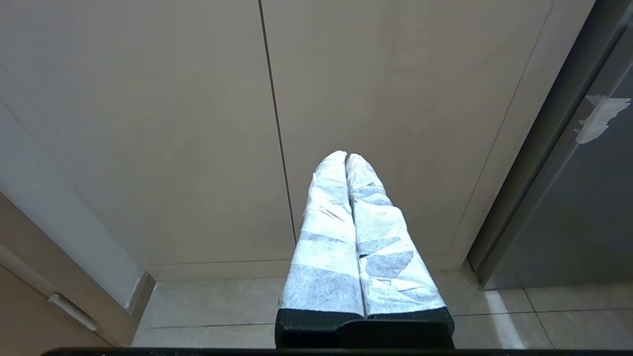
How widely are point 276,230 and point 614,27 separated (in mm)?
834

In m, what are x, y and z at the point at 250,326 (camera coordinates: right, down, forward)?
(-0.209, 0.467, 1.030)

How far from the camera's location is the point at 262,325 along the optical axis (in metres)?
1.03

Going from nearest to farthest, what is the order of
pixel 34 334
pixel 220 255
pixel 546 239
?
pixel 34 334, pixel 546 239, pixel 220 255

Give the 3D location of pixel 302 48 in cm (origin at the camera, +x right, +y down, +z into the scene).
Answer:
(-2.4, -22.8, 57.3)

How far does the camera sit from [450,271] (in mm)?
1134

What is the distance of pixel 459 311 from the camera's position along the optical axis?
3.391 ft

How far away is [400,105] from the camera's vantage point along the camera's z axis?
66.0 centimetres

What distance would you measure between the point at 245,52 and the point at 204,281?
86.2 centimetres

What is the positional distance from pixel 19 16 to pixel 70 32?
0.224ft

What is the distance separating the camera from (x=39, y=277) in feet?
2.33

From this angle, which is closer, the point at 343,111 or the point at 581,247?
the point at 343,111

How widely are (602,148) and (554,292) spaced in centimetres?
65.9

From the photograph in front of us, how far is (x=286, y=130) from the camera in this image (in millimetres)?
698

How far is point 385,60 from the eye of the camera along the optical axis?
0.59 metres

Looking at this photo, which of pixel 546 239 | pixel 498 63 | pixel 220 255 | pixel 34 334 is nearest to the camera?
pixel 498 63

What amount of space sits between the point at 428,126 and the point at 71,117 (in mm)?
729

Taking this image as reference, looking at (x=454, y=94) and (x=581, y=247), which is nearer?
(x=454, y=94)

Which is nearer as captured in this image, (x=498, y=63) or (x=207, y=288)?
(x=498, y=63)

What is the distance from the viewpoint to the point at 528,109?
0.68 metres

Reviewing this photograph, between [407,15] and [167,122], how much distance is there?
0.50m

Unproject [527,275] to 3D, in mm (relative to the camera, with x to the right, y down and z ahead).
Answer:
(654, 299, 1009)

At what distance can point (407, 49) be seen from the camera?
0.58 metres
